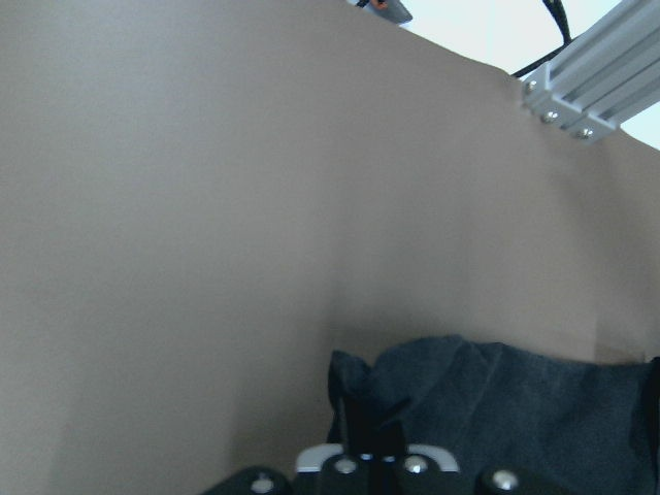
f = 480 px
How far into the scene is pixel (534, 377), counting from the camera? 28.7 cm.
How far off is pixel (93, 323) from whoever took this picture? 19.8 cm.
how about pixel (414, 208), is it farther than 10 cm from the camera Yes.
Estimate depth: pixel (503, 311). 28.7 cm.
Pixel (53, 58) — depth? 23.3 cm.
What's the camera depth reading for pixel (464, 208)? 30.2 cm.
